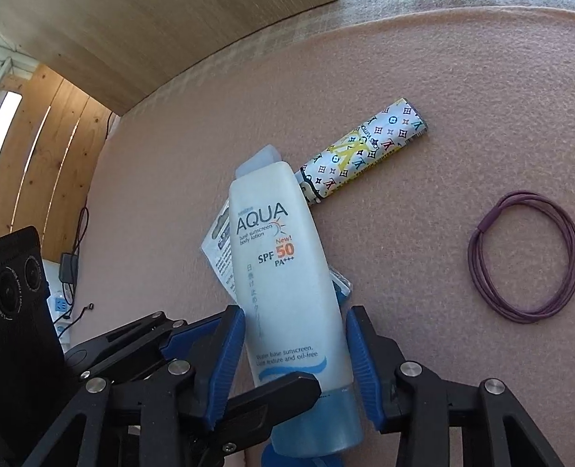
[request] The sunscreen tube near <288, 288> is how far from the camera, in cm?
[reply] Around 11.9 centimeters.
[request] Which is farther out, the spot at <470, 284> or the spot at <74, 245>?
[reply] The spot at <74, 245>, it's more distant.
[request] Tell me: the spot at <244, 305> or the spot at <510, 238>, which is nearer the camera?
[reply] That's the spot at <510, 238>.
[request] What distance is the spot at <440, 44> from the camera at, in cm?
[reply] It's about 12.5 centimeters away.
[request] how far between the spot at <362, 309> and the sunscreen tube near <288, 288>
(Unit: cm)
[reply] 3.2 centimeters
